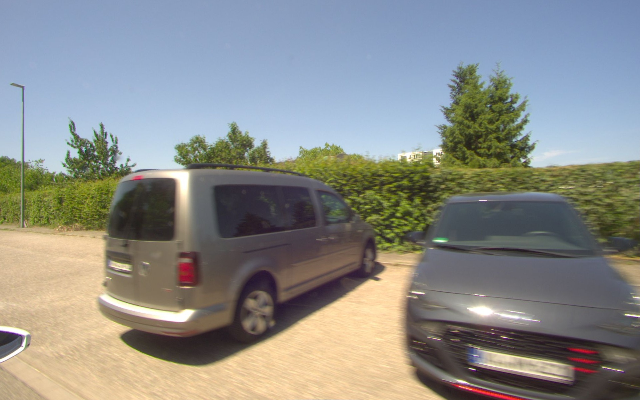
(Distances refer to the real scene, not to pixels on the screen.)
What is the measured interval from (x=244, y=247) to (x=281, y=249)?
0.56 m

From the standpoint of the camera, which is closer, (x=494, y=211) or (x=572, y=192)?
(x=494, y=211)

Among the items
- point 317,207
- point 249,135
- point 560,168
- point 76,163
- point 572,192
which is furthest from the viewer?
point 76,163

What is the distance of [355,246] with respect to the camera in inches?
218

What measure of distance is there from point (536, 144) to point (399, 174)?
18772 mm

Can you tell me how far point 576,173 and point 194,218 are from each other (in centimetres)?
744

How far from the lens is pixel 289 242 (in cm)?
403

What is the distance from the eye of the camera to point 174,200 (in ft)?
9.62

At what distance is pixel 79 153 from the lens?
73.1 feet

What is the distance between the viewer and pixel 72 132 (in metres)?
21.9

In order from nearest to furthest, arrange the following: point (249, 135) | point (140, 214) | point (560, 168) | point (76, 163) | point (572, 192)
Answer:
point (140, 214), point (572, 192), point (560, 168), point (249, 135), point (76, 163)

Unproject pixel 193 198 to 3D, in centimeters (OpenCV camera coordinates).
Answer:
(-117, -7, 302)

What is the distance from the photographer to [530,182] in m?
7.10

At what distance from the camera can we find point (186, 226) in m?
2.92

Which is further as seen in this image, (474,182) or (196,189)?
(474,182)

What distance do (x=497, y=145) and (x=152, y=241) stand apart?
74.8 feet

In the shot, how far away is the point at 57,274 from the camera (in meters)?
7.09

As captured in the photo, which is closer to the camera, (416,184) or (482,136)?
(416,184)

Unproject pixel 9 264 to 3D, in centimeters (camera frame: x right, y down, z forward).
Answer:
(-797, 144, 837)

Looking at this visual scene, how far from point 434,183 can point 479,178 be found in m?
1.00

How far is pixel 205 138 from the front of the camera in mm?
14908

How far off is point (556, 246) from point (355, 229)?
3102mm

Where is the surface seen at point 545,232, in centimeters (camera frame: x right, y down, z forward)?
(219, 25, 319)
